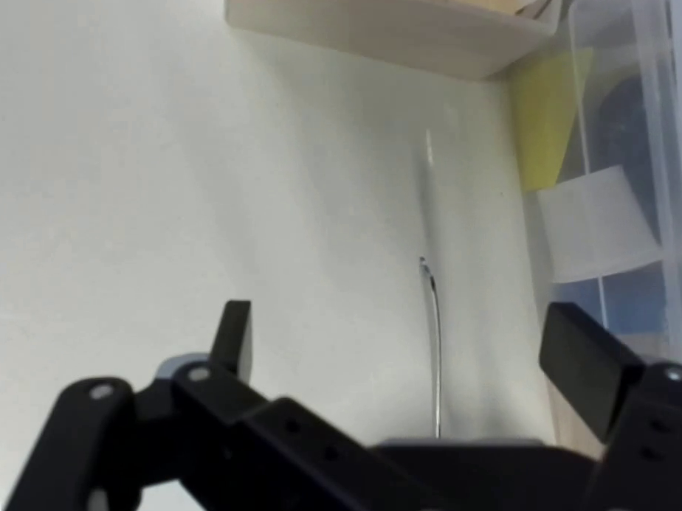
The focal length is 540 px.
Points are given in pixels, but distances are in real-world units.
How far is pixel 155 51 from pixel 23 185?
84 millimetres

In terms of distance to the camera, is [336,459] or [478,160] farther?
[478,160]

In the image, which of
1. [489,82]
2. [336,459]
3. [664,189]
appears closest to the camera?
[336,459]

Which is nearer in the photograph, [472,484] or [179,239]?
[472,484]

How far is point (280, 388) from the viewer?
0.26 m

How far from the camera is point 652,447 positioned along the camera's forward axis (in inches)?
3.58

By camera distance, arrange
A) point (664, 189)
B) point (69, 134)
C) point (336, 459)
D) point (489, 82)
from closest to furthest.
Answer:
point (336, 459), point (69, 134), point (664, 189), point (489, 82)

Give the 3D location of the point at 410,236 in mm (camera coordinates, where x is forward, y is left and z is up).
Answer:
(275, -34, 10)

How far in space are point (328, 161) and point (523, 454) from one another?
189mm

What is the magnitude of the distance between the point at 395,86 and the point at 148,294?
15.6 cm

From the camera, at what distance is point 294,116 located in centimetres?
25.9

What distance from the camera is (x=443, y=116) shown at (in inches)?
10.91

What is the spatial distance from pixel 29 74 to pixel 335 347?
188mm

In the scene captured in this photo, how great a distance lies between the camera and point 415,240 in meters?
0.28

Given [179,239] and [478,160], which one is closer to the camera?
[179,239]

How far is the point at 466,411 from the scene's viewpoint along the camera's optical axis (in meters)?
0.29

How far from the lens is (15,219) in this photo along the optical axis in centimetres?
23.0

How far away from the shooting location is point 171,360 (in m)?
0.22

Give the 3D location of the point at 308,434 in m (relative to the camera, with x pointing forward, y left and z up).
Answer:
(0.088, 0.005, -0.029)

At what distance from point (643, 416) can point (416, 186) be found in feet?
0.61

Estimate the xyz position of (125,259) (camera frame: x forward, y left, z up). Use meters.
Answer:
(0.242, 0.100, -0.002)

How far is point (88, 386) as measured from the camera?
102 millimetres

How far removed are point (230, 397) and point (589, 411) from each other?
0.09m
